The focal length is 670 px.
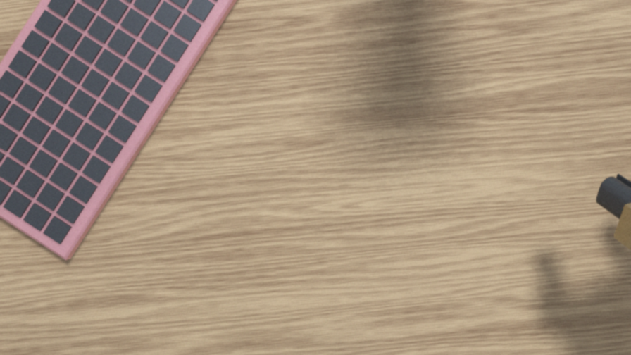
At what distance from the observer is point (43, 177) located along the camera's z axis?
0.534 m

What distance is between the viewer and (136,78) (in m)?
0.530

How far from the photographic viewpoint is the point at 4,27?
0.549 m

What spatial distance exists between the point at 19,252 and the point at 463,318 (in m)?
0.363

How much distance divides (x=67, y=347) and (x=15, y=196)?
0.422 ft

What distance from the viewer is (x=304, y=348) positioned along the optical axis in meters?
0.542

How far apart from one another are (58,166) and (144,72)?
10.1cm

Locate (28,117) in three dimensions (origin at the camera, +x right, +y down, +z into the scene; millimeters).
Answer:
(-227, -48, 533)

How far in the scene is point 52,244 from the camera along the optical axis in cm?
53.3

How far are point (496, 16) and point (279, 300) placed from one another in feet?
0.945

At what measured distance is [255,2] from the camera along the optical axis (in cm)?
54.5

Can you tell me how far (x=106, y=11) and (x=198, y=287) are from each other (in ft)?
0.760

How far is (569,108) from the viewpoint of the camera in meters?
0.540

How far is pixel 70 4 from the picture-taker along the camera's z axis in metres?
0.531

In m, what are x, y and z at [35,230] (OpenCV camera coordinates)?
(-0.222, 0.042, 0.533)

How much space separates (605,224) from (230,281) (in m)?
0.305

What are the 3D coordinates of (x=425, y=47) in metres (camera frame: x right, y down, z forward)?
(0.088, -0.105, 0.542)

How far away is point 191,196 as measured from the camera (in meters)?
0.545
